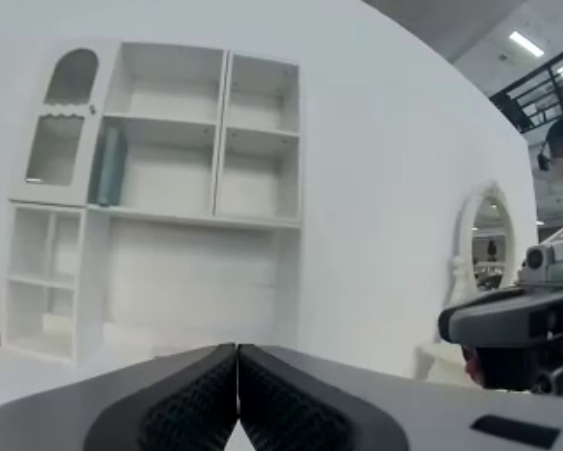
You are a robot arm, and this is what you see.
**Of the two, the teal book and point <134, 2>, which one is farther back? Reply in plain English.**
Point <134, 2> is farther.

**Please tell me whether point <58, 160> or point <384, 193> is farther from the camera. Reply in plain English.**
It's point <384, 193>.

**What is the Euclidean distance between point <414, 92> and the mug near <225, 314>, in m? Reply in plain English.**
I can't see the mug here.

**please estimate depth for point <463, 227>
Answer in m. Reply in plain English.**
Roughly 1.306 m from the viewpoint.

